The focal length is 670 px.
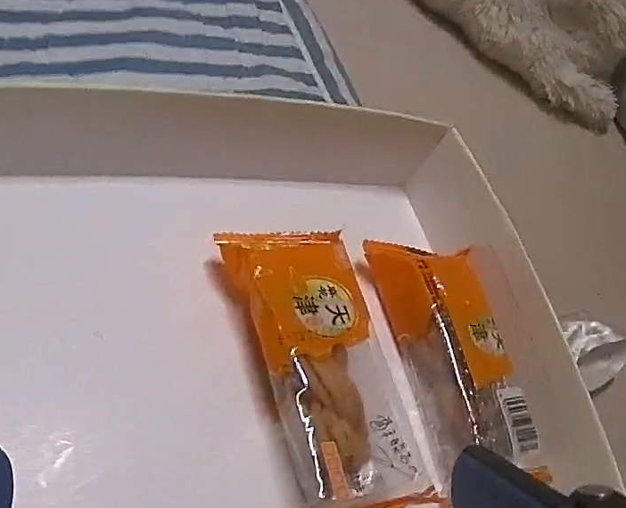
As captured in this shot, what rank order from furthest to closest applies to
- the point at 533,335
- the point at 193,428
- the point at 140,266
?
the point at 533,335
the point at 140,266
the point at 193,428

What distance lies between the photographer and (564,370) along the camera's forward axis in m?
0.288

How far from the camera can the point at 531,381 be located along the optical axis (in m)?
0.301

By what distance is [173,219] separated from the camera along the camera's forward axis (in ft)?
0.979

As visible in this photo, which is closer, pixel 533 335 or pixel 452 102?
pixel 533 335

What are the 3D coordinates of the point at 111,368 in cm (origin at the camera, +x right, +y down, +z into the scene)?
(-7.7, 4.4, 24.5)

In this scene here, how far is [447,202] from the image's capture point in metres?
0.356

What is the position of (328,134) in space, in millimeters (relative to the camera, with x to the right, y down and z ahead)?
(8, -60, 332)

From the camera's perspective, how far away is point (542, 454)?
11.41 inches

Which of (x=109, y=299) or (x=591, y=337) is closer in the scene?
(x=109, y=299)

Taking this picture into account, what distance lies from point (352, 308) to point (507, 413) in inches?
3.32

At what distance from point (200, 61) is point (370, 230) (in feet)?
0.439

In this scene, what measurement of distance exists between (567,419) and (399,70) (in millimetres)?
286

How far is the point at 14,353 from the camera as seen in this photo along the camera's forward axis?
231 mm

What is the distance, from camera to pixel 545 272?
42.5 cm

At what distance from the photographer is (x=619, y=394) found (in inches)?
15.49

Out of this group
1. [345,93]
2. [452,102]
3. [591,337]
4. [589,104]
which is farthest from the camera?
[589,104]

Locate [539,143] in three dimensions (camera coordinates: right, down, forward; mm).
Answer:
(184, -90, 514)

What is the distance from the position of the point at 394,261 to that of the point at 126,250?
0.406 ft

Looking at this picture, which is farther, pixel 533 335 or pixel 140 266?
pixel 533 335

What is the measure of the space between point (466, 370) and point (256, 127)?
147 mm

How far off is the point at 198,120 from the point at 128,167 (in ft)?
0.127

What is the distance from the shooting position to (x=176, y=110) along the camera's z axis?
28.6 centimetres
